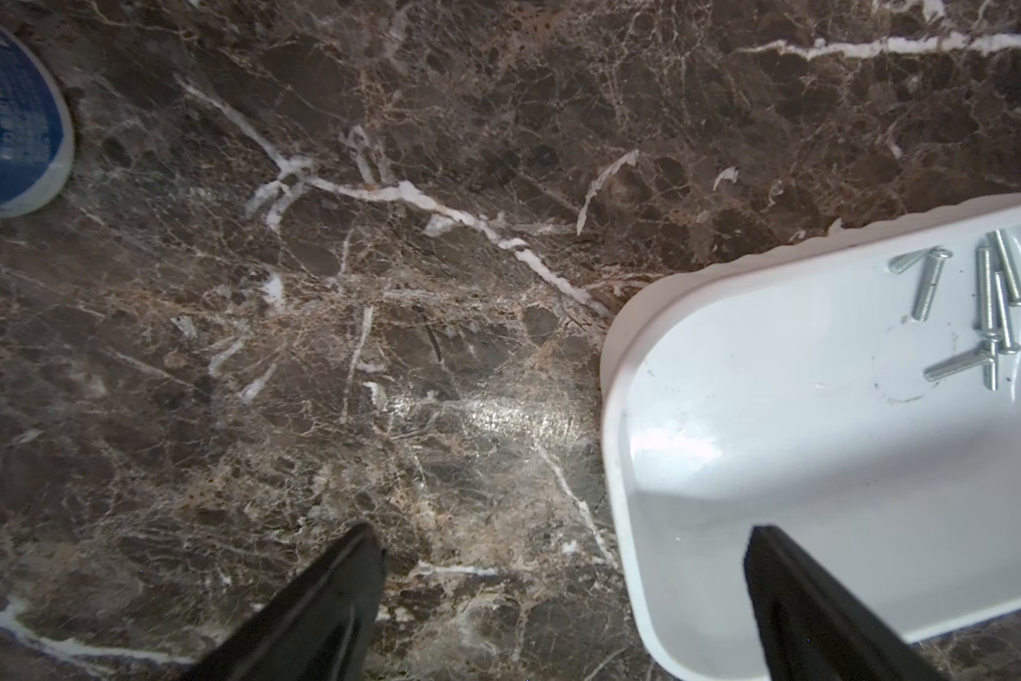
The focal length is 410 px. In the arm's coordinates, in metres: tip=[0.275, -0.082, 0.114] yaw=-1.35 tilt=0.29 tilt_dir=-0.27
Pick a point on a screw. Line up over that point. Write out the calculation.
Screw: pixel (921, 309)
Where the gripper would land: (535, 380)
Offset right in the picture ≈ 0.194 m
Offset up in the picture ≈ 0.028 m
Picture right, in the arm's axes = (cos(yaw), sin(yaw)) = (cos(-1.35), sin(-1.35)) = (0.219, -0.976)
Picture up, in the arm's axes = (-sin(yaw), cos(yaw)) = (0.976, 0.219)
Move = offset right · picture right + offset up · picture up = 0.194 · (0.219, -0.976) + 0.028 · (0.976, 0.219) = (0.070, -0.183) m
Goal = tip + move = (0.275, -0.082) + (0.070, -0.183) = (0.345, -0.265) m
Length of the move = √(0.070² + (-0.183)²) = 0.196 m
Already lined up (within 0.02 m)? 0.196 ≥ 0.02, so no
